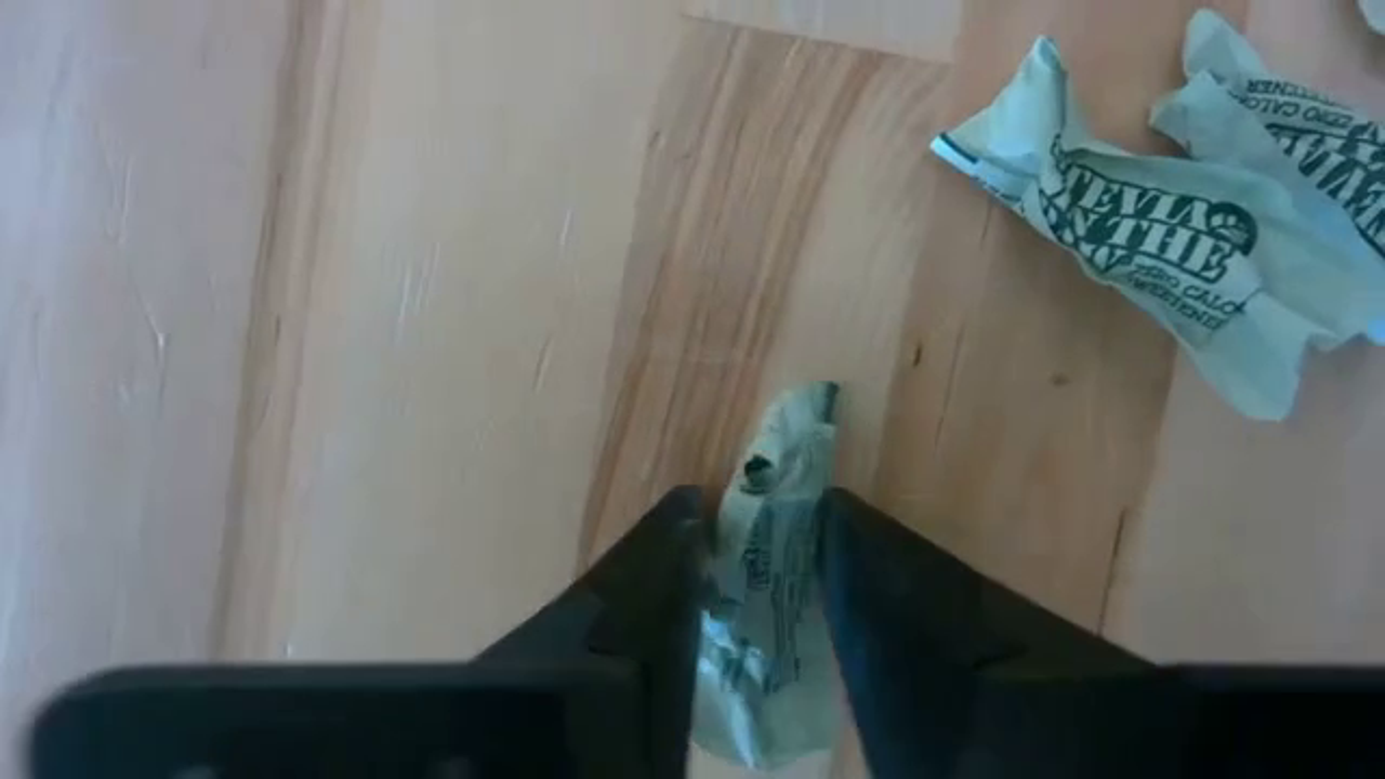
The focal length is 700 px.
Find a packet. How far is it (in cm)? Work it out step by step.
Position in the image: (1184, 230)
Opposite edges: (1011, 84), (1321, 347)
Apparent size = √((1321 - 1011)² + (347 - 84)²) = 407 px
Physical size ≈ 6.0 cm
Distance = focal length × physical size / apparent size = 700 × 6.0 / 407 = 10.3 cm
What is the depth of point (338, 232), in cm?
10.4
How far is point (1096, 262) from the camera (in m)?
0.097
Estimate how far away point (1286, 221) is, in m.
0.097
